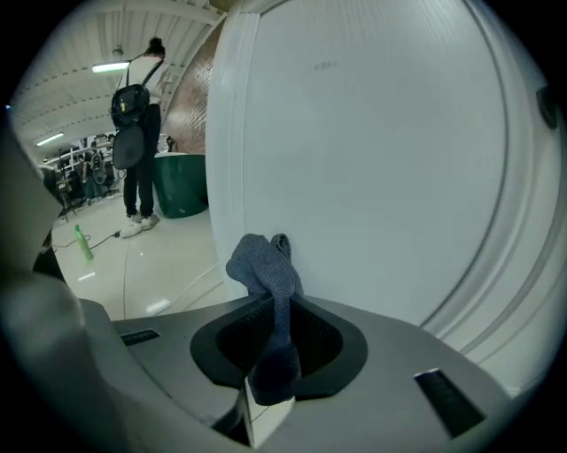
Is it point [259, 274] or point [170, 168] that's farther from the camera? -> point [170, 168]
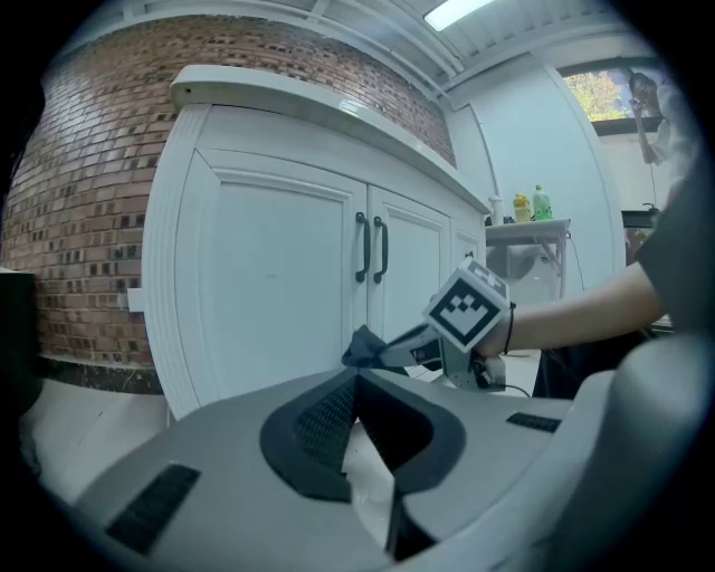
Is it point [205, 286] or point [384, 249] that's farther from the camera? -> point [384, 249]
